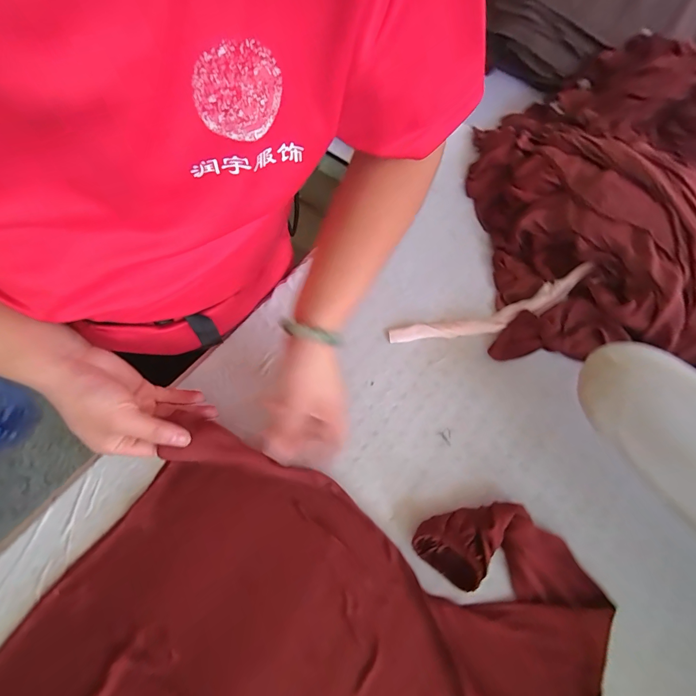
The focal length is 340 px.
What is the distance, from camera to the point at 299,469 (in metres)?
0.397

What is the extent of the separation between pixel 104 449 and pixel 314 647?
0.286m

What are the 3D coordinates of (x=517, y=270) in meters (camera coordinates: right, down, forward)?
(0.262, -0.120, 0.529)

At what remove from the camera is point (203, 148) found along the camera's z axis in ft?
0.667

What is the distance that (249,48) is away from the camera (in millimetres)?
172

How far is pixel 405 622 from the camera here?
359mm

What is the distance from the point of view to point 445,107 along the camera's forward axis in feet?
0.924

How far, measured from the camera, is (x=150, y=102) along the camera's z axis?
0.571 ft

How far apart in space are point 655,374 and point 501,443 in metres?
0.178

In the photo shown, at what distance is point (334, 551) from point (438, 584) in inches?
4.61

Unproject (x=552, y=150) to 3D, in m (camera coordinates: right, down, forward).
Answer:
(0.353, -0.341, 0.593)

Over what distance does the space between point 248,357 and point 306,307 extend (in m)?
0.135

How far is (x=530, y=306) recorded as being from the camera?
505 mm

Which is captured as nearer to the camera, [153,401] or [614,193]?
[153,401]

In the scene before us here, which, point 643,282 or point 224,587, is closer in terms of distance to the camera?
point 224,587

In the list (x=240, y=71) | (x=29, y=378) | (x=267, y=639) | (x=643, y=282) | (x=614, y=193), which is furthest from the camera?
(x=614, y=193)

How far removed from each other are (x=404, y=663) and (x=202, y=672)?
0.653 feet

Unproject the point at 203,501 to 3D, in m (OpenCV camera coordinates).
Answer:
(-0.168, 0.179, 0.400)

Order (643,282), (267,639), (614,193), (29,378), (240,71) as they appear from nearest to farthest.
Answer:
(240,71) < (29,378) < (267,639) < (643,282) < (614,193)

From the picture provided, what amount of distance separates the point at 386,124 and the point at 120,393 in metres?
0.328

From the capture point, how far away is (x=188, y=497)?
0.399 m

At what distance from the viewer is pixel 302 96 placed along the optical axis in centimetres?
20.2

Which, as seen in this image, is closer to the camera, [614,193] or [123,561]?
[123,561]
